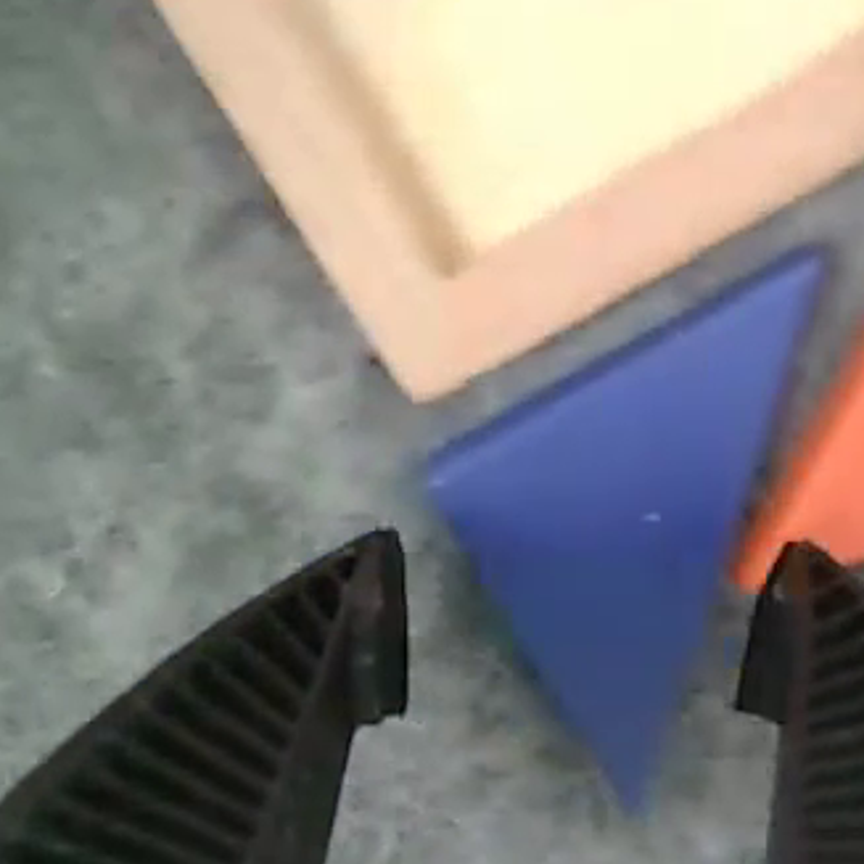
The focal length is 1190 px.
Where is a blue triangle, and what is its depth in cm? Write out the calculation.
Position in the image: (643, 516)
Opposite edges: (465, 433), (738, 532)
Size in pixels = sqrt((738 - 465)^2 + (532 - 433)^2) = 290 px
Physical size ≈ 3.2 cm
Depth = focal length * physical size / size in pixels = 1190 * 3.2 / 290 = 13.1 cm
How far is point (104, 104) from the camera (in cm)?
12.1
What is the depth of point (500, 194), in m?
0.124
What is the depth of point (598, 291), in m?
0.120
